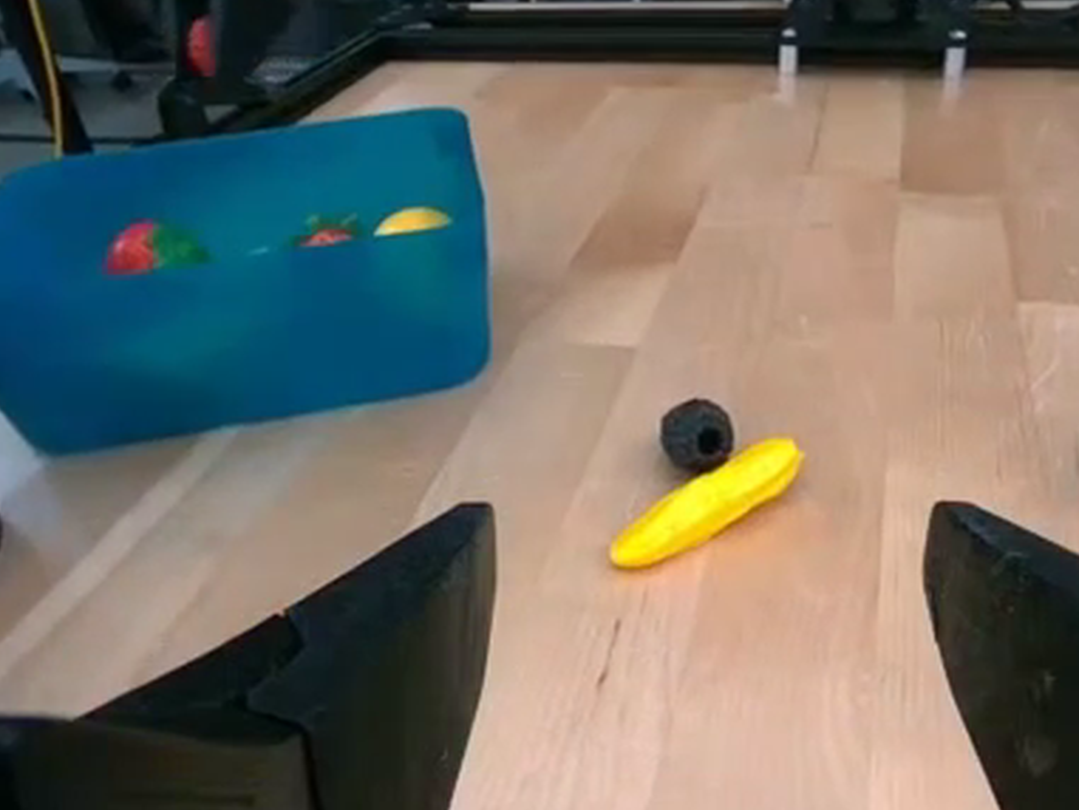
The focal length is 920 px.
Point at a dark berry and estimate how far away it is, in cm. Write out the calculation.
Position in the image: (695, 429)
Edge pixels: (664, 452), (730, 419)
Size in the image = sqrt((730 - 664)^2 + (452 - 419)^2) = 74 px
Physical size: about 2.2 cm
Depth = focal length * physical size / size in the image = 920 * 2.2 / 74 = 27.4 cm
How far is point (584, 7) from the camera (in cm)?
74.1
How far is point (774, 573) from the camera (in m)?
0.253
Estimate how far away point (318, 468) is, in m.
0.304
